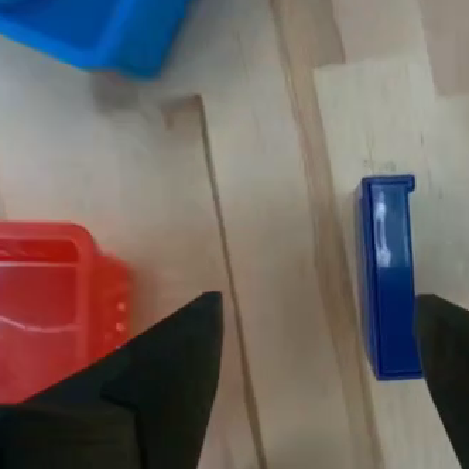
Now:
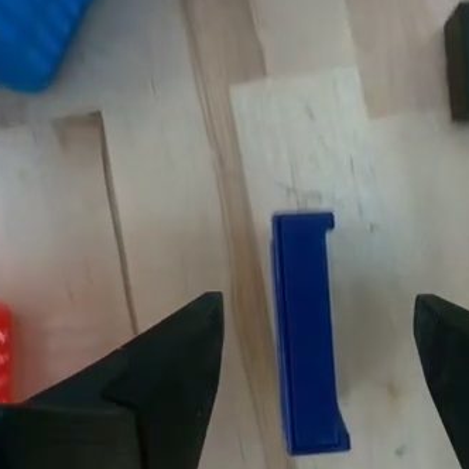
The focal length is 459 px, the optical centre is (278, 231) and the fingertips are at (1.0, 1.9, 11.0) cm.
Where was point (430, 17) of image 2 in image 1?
out of view
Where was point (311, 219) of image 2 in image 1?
[395, 182]
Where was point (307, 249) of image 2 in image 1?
[392, 208]
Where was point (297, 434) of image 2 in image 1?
[384, 362]
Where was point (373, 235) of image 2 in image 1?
[442, 201]
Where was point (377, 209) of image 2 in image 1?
[446, 178]
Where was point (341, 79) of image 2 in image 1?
[412, 63]
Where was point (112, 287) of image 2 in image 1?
[210, 247]
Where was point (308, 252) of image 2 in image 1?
[393, 211]
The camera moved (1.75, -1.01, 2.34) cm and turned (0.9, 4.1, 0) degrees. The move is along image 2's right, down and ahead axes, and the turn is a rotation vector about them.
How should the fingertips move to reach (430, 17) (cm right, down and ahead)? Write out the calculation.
In image 1: out of view, so can't triangulate
Depth: about 16.1 cm
Right of the camera = (x - centre x) * depth / focal length = (430 - 278) * 16.1 / 459 = 5.3 cm
Down from the camera = (y - centre y) * depth / focal length = (17 - 231) * 16.1 / 459 = -7.5 cm
From the fingertips = (right, down, depth) - fingertips = (5.3, -7.5, 16.1) - (1.0, 1.9, 11.0) = (4.3, -9.4, 5.1) cm
Would the fingertips close on that exact spot? no
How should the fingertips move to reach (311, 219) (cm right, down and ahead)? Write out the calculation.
In image 1: (395, 182)
Lens distortion: small
Without the rotation = (395, 182) rotated by (-0.9, -4.1, 0) degrees = (360, 190)
Shift in x = 360 - 311 = 49 px
Pixels from centre = 360 - 278 = 82 px
Depth = (focal length * move right - pixels from centre * move ahead) / shift = (459 * 1.75 - 82 * 2.34) / 49 = (803.25 - 191.88) / 49 = 611.37 / 49 = 12.5 cm
Right of the camera = (x - centre x) * depth / focal length = (311 - 278) * 12.5 / 459 = 0.9 cm
Down from the camera = (y - centre y) * depth / focal length = (219 - 231) * 12.5 / 459 = -0.3 cm
From the fingertips = (right, down, depth) - fingertips = (0.9, -0.3, 12.5) - (1.0, 1.9, 11.0) = (-0.1, -2.2, 1.5) cm
Would the fingertips close on that exact spot? no
